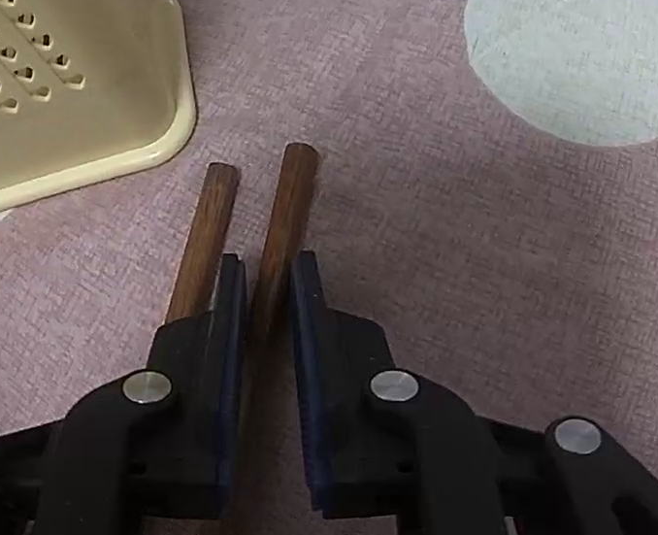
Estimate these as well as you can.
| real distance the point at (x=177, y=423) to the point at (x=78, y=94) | 80 mm |
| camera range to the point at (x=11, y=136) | 127 mm |
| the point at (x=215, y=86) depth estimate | 155 mm |
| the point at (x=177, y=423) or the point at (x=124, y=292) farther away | The point at (x=124, y=292) |
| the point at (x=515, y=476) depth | 75 mm |
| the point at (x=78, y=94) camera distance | 120 mm |
